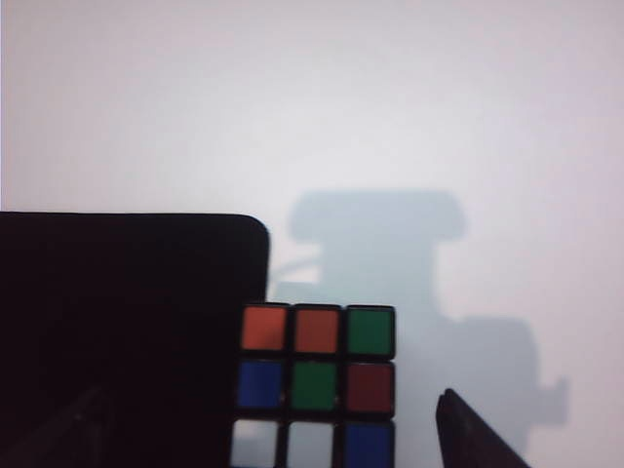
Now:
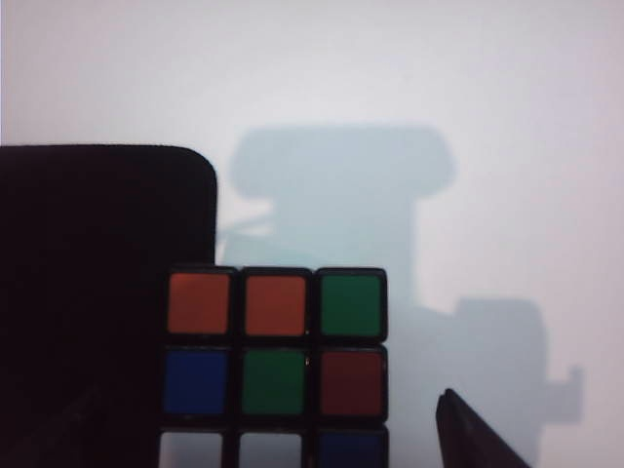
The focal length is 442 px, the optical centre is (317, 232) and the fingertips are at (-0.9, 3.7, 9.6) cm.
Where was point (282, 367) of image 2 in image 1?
[320, 375]
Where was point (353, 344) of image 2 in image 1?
[371, 360]
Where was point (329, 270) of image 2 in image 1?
[354, 307]
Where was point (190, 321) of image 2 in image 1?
[257, 340]
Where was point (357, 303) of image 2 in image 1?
[374, 330]
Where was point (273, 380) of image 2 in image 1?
[313, 385]
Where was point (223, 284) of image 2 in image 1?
[281, 315]
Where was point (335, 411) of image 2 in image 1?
[357, 409]
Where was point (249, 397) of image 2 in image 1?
[296, 396]
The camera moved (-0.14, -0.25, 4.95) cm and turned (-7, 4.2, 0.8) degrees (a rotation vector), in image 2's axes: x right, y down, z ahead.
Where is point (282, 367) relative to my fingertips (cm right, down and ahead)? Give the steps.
In image 1: (320, 375)
Lens distortion: small
Without the rotation = (320, 375) rotated by (7, -4.2, -0.8) degrees = (289, 318)
Shift in y = 318 - 367 = -49 px
Pixels from centre = 318 - 232 = 86 px
Depth = (focal length * move down - pixels from centre * move ahead) / shift = (442 * (-0.25) - 86 * 4.95) / (-49) = (-110.5 - 425.7) / (-49) = -536.2 / (-49) = 10.9 cm
Right of the camera = (x - centre x) * depth / focal length = (282 - 317) * 10.9 / 442 = -0.9 cm
Down from the camera = (y - centre y) * depth / focal length = (367 - 232) * 10.9 / 442 = 3.3 cm
Offset = (right, down, depth) - fingertips = (-0.9, 3.3, 10.9) - (-0.9, 3.7, 9.6) = (0.0, -0.4, 1.3) cm
Is that point where the fingertips would close? maybe
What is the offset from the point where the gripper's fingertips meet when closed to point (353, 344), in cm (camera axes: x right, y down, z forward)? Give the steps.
In image 1: (371, 360)
Lens distortion: small
Without the rotation = (371, 360) rotated by (7, -4.2, -0.8) degrees = (339, 302)
Shift in y = 302 - 344 = -42 px
Pixels from centre = 302 - 232 = 70 px
Depth = (focal length * move down - pixels from centre * move ahead) / shift = (442 * (-0.25) - 70 * 4.95) / (-42) = (-110.5 - 346.5) / (-42) = -457 / (-42) = 10.9 cm
Right of the camera = (x - centre x) * depth / focal length = (353 - 317) * 10.9 / 442 = 0.9 cm
Down from the camera = (y - centre y) * depth / focal length = (344 - 232) * 10.9 / 442 = 2.8 cm
Offset = (right, down, depth) - fingertips = (0.9, 2.8, 10.9) - (-0.9, 3.7, 9.6) = (1.8, -0.9, 1.3) cm
Is that point where the fingertips would close? no
